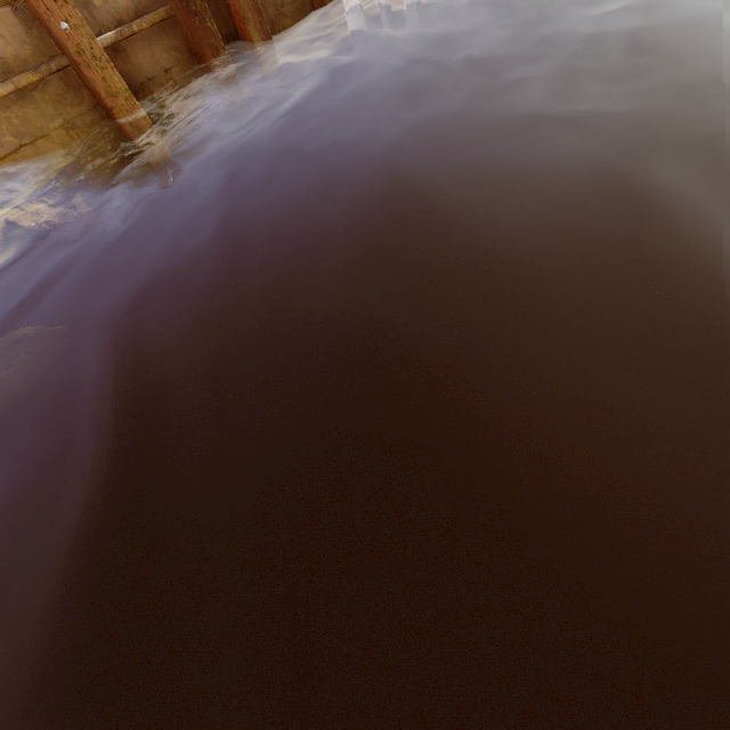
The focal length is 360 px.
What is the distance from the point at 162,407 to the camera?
286cm

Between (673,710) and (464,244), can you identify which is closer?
(673,710)

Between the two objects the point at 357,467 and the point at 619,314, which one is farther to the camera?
the point at 619,314

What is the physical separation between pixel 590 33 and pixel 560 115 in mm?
2442

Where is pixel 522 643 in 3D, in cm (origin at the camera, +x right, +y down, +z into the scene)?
(63, 112, 147)

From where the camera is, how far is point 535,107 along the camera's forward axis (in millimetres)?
4176

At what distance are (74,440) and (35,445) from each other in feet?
0.78

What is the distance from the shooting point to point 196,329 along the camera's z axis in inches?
133

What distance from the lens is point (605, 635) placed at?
1415 millimetres

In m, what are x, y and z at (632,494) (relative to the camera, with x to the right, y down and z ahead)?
(1.22, 0.59, 1.67)

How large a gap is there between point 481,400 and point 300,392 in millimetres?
1217

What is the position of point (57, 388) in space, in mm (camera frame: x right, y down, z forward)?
(-2594, 197, 3080)

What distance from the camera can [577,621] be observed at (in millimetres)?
1462

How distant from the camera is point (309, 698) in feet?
5.07

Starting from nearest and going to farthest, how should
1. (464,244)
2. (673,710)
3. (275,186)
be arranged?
1. (673,710)
2. (464,244)
3. (275,186)

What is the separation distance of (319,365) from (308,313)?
0.61m

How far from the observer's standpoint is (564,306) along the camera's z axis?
240cm

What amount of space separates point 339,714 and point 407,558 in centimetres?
64

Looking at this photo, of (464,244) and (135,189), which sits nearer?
(464,244)

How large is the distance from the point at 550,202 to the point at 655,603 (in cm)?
287

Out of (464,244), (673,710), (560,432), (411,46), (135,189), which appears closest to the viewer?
(673,710)

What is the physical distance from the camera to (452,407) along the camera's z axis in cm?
218

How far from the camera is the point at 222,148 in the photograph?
6.42 meters
